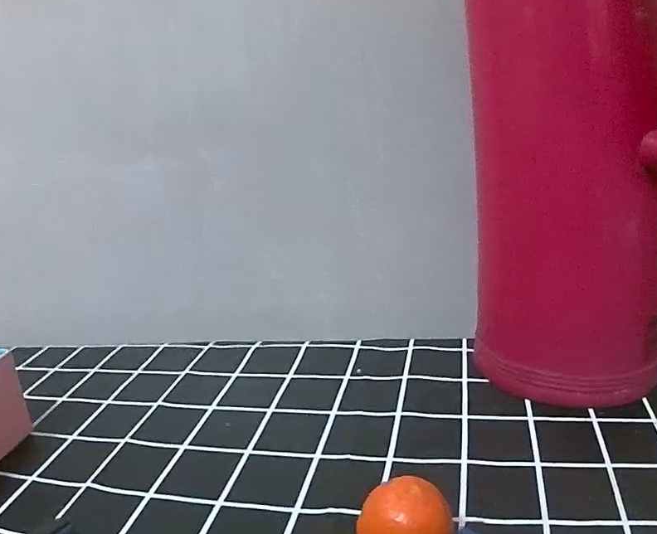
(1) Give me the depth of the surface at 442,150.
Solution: 0.447 m
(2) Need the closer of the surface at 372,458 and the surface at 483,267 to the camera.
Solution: The surface at 372,458
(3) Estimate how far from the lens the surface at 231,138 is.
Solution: 0.473 m
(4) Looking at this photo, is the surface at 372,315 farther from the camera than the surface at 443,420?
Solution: Yes
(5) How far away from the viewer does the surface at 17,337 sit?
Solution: 0.561 m
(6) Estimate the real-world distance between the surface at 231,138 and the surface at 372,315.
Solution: 0.176 m
